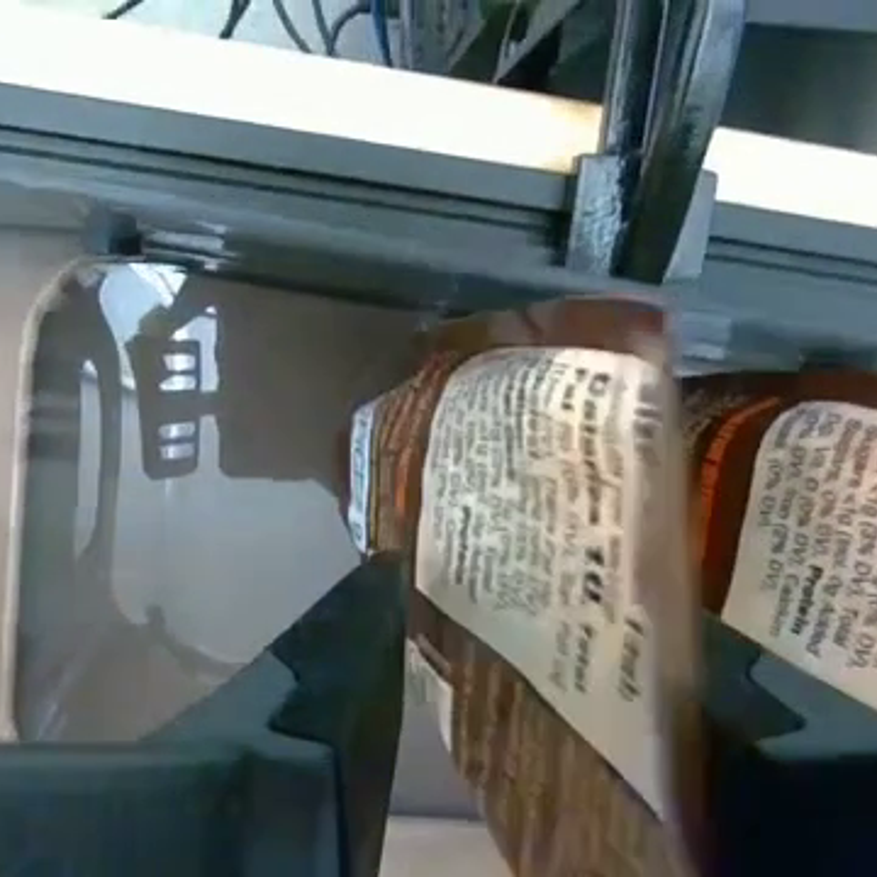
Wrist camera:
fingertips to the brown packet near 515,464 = 0.03 metres
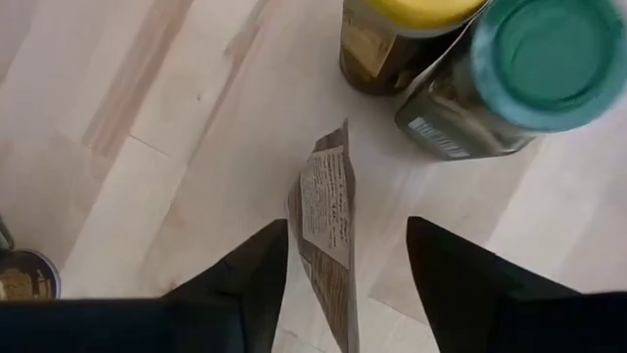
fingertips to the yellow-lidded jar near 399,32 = 0.07 metres
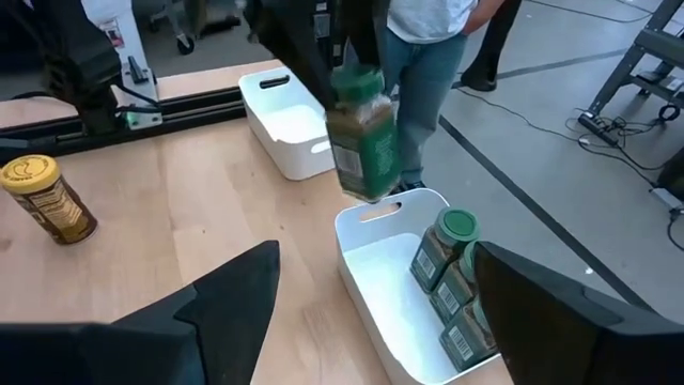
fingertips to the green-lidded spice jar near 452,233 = 0.25 metres
